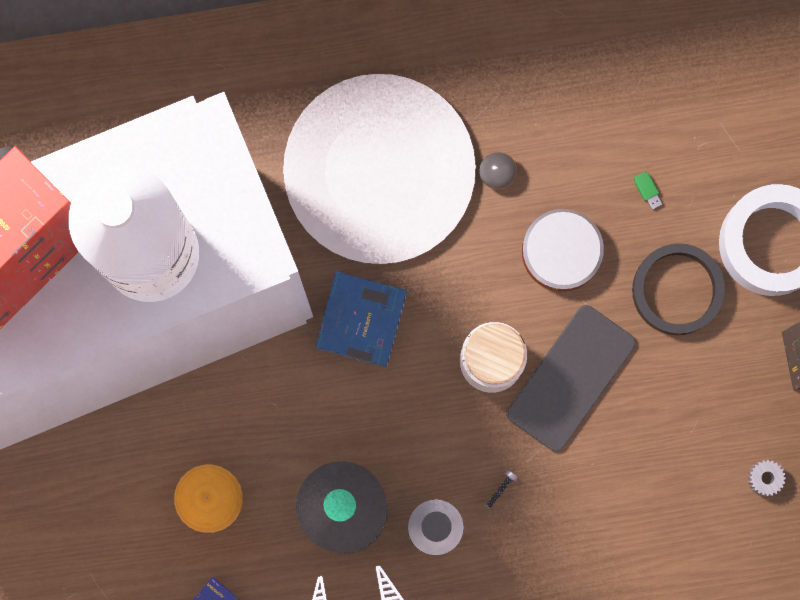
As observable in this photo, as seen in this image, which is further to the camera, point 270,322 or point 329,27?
point 329,27

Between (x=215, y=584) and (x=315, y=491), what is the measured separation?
0.286 meters

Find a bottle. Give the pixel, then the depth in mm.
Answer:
(435, 527), 2604 mm

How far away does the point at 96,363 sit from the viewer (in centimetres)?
238.2

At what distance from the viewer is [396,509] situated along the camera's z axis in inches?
109.17

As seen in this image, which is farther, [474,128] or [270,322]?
[474,128]

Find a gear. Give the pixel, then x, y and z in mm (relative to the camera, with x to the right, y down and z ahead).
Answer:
(774, 474), at (392, 183, 2755)

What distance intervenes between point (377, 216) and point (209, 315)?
0.461 meters

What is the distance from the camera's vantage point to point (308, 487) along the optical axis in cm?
252.9

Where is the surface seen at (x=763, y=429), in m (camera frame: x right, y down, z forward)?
(0.384, 0.137, 2.782)

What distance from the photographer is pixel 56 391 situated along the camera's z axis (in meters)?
2.469

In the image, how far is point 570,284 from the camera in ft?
9.060

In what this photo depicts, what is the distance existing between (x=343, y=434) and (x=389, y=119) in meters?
0.339

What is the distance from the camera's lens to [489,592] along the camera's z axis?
2.764 m

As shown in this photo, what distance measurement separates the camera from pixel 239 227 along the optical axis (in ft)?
7.729

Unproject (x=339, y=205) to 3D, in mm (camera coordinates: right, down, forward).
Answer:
(-64, -101, 2801)

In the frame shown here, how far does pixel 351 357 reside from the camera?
2775mm

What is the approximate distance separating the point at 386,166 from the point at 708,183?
0.344 metres
